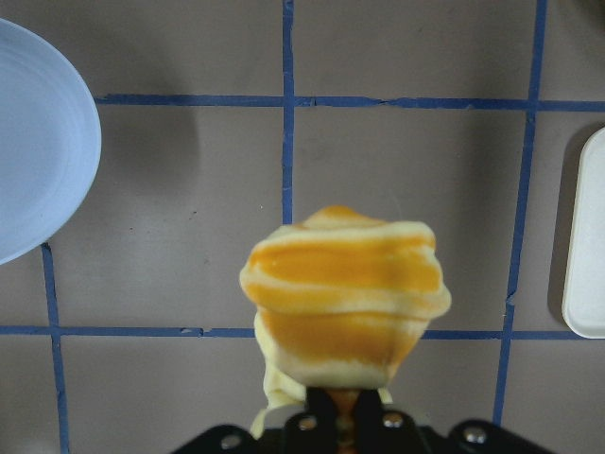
depth at the spot at (34, 148) (centimetres) = 42.7
range to the spot at (543, 163) (centimetres) = 43.8
distance from camera to the spot at (39, 47) (centimetres) = 36.6
the spot at (94, 284) range from camera (centimetres) = 45.6
the spot at (350, 73) depth (from camera) (centimetres) = 41.9
point-to-point distance the spot at (94, 284)–the spot at (350, 73) (centimetres) = 33.8
